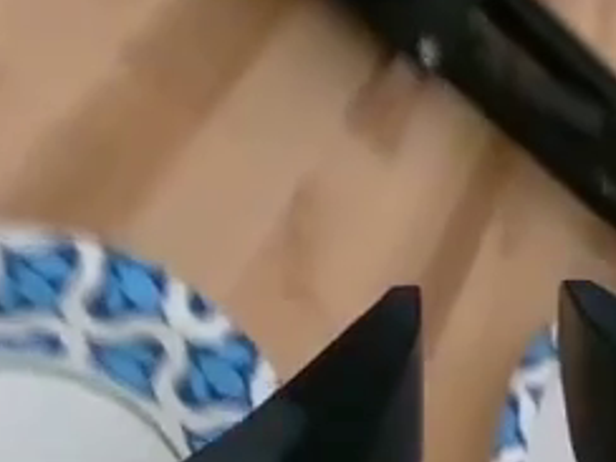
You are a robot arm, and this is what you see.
Which is the more distant of the spot at (94, 392) and the spot at (402, 276)?
Answer:
It's the spot at (402, 276).
Could you estimate how far the spot at (549, 263) is from the camera? I need it in cm.
Answer:
It's about 38.8 cm away.
The spot at (223, 329) is how far from the camera? I need it in cm.
Answer:
It's 24.4 cm away.
Where along the depth axis is the spot at (614, 155), counting from the camera? I need it in cm.
Answer:
It's roughly 37.7 cm from the lens.
Please tell me the depth of the spot at (321, 132) as seen from the camera. I need it in cm.
Answer:
34.9 cm from the camera.
